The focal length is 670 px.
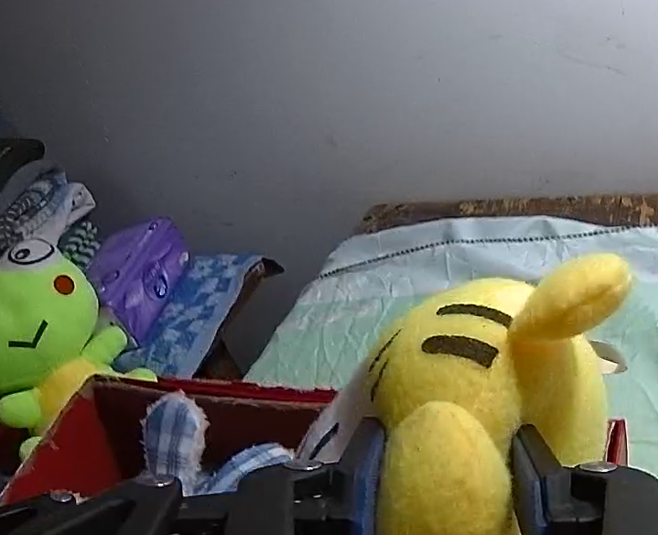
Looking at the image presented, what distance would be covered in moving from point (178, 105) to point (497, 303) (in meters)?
0.701

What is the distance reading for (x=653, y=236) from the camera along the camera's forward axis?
505 millimetres

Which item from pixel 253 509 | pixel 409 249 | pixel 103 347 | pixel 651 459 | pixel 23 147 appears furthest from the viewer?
pixel 23 147

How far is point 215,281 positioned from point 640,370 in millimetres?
450

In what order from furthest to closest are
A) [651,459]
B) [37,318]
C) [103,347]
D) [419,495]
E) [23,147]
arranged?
[23,147] → [103,347] → [37,318] → [651,459] → [419,495]

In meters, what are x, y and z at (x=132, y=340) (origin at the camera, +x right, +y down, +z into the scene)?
(-0.193, 0.069, 0.644)

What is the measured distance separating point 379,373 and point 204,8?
0.633 m

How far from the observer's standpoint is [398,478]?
0.380 ft

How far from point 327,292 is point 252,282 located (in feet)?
0.421

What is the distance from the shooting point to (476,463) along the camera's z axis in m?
0.114

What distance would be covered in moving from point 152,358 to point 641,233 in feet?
1.479

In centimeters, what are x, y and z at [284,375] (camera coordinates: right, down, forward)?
(-3.7, 8.5, 54.2)

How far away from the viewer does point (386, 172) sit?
27.86 inches

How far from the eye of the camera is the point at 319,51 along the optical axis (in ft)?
2.154

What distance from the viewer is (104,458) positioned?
382mm

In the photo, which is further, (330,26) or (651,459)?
(330,26)

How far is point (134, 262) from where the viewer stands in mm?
691

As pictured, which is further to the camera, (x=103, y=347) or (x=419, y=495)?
(x=103, y=347)

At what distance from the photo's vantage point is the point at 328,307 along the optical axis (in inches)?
23.48

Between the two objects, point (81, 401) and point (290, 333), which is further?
point (290, 333)

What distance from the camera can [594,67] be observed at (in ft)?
1.790

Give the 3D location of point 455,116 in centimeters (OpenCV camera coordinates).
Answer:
(11.8, -14.4, 63.5)

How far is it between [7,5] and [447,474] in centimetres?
91.5
